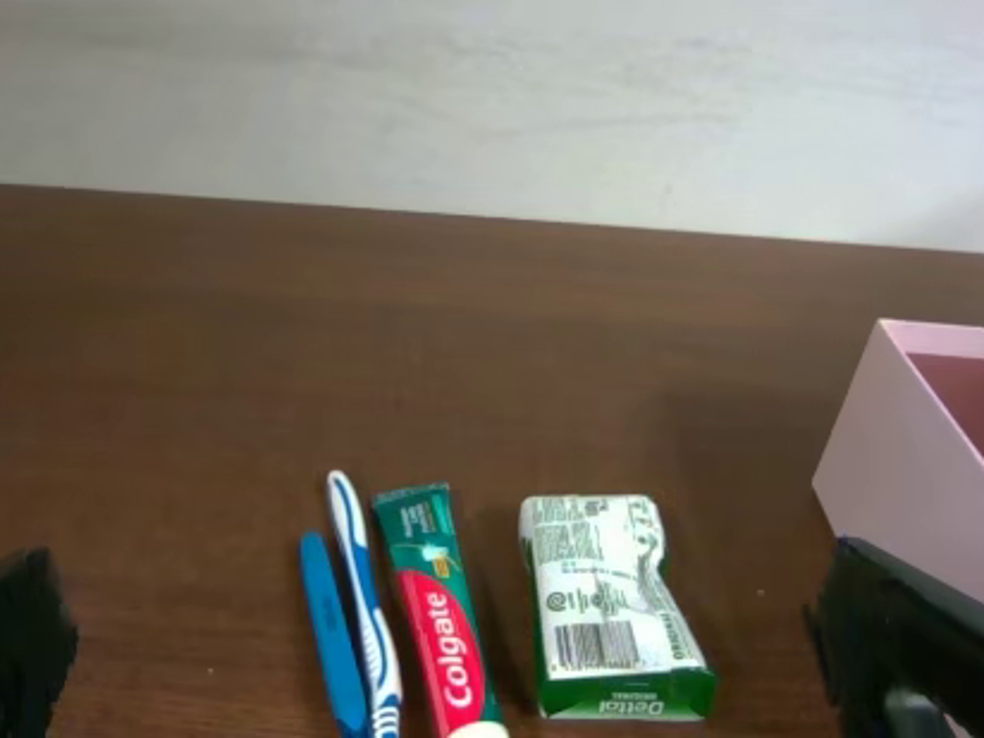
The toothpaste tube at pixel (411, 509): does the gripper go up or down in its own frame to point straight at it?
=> down
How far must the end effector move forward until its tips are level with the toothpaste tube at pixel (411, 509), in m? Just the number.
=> 0.186
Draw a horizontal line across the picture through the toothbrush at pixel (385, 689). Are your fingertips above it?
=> yes
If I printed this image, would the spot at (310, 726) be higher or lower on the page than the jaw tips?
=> lower
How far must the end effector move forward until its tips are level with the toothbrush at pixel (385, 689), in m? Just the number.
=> 0.101
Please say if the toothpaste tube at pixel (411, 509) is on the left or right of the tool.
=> left
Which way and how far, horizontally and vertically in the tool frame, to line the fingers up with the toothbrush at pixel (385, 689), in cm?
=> left by 2.0, then down by 14.9
